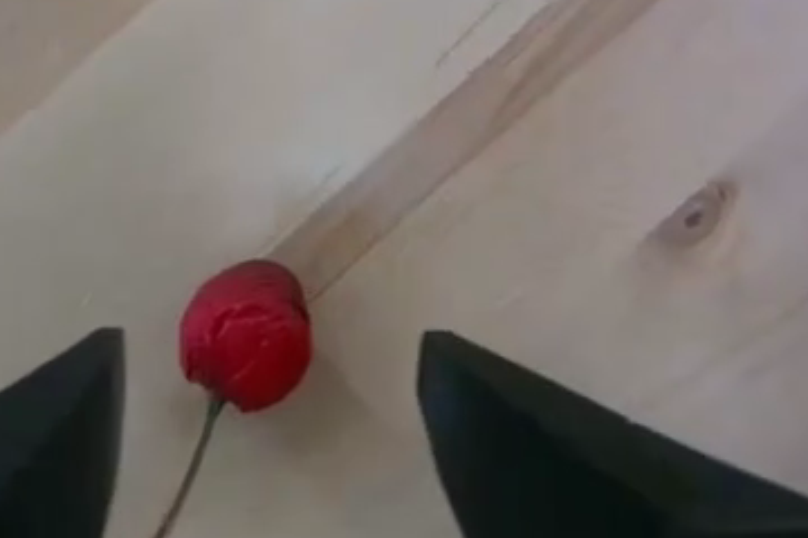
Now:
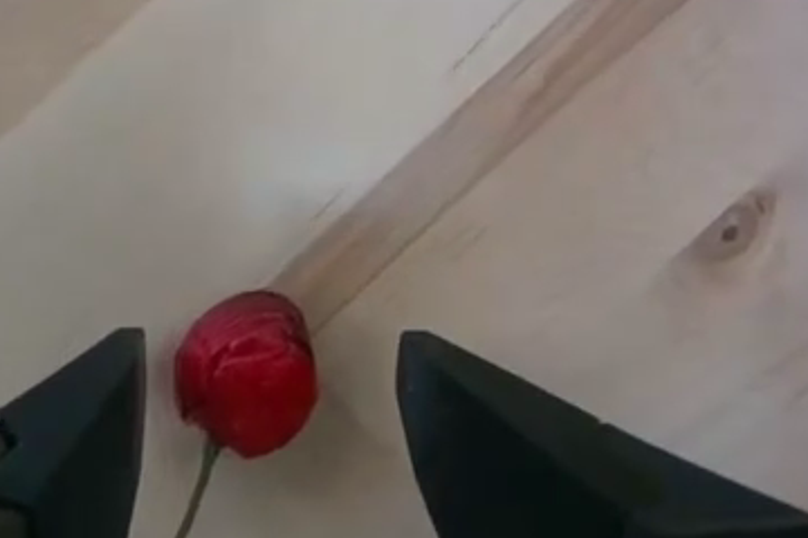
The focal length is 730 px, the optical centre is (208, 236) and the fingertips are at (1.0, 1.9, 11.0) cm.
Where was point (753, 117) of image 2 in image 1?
[716, 112]
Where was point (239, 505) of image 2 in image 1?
[239, 456]
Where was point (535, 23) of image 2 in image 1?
[517, 19]
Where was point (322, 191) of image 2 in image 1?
[315, 171]
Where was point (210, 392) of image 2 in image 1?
[214, 352]
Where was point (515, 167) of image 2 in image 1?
[497, 152]
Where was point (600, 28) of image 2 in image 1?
[578, 24]
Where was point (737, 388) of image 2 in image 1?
[700, 364]
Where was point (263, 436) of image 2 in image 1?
[261, 392]
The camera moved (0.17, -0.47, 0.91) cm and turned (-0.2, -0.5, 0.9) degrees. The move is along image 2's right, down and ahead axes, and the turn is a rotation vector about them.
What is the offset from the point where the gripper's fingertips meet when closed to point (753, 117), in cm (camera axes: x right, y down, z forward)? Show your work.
Match in image 1: (716, 112)
Lens distortion: small
Without the rotation = (716, 112) rotated by (0.2, 0.5, -0.9) degrees = (724, 101)
Disparity in x = 724 - 753 = -29 px
Pixels from centre = 724 - 208 = 516 px
Depth = (focal length * move right - pixels from centre * move ahead) / disparity = (730 * 0.17 - 516 * 0.91) / (-29) = (124.1 - 469.56) / (-29) = -345.46 / (-29) = 11.9 cm
Right of the camera = (x - centre x) * depth / focal length = (753 - 208) * 11.9 / 730 = 8.9 cm
Down from the camera = (y - centre y) * depth / focal length = (117 - 236) * 11.9 / 730 = -1.9 cm
From the fingertips = (right, down, depth) - fingertips = (8.9, -1.9, 11.9) - (1.0, 1.9, 11.0) = (7.9, -3.8, 0.9) cm
Would the fingertips close on that exact spot? no
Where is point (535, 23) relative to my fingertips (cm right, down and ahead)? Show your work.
Match in image 1: (517, 19)
Lens distortion: small
Without the rotation = (517, 19) rotated by (0.2, 0.5, -0.9) degrees = (521, 11)
Disparity in x = 521 - 535 = -14 px
Pixels from centre = 521 - 208 = 313 px
Depth = (focal length * move right - pixels from centre * move ahead) / disparity = (730 * 0.17 - 313 * 0.91) / (-14) = (124.1 - 284.83) / (-14) = -160.73 / (-14) = 11.5 cm
Right of the camera = (x - centre x) * depth / focal length = (535 - 208) * 11.5 / 730 = 5.2 cm
Down from the camera = (y - centre y) * depth / focal length = (23 - 236) * 11.5 / 730 = -3.4 cm
From the fingertips = (right, down, depth) - fingertips = (5.2, -3.4, 11.5) - (1.0, 1.9, 11.0) = (4.2, -5.3, 0.5) cm
Would the fingertips close on that exact spot? no
